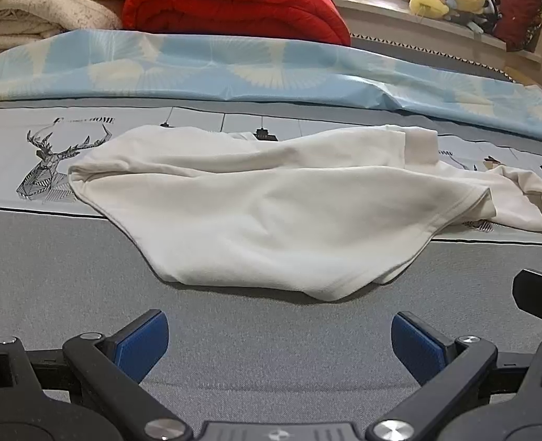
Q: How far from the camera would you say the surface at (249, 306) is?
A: 36.4 centimeters
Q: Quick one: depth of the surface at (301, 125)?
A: 74.5 centimeters
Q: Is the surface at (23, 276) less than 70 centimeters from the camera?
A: yes
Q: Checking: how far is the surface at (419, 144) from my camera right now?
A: 57.4 centimeters
